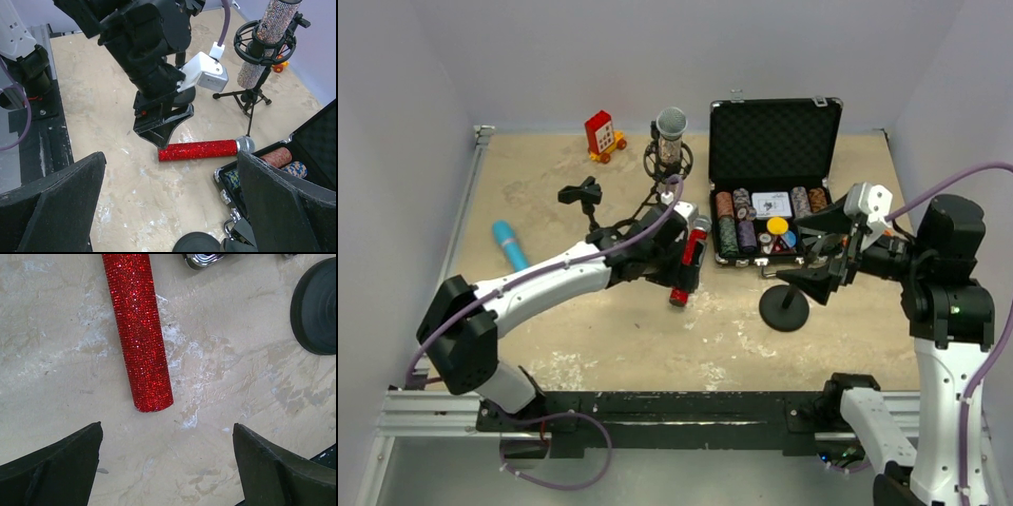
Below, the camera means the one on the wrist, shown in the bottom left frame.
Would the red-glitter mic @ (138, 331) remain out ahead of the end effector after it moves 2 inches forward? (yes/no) yes
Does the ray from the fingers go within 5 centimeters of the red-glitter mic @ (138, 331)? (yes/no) yes
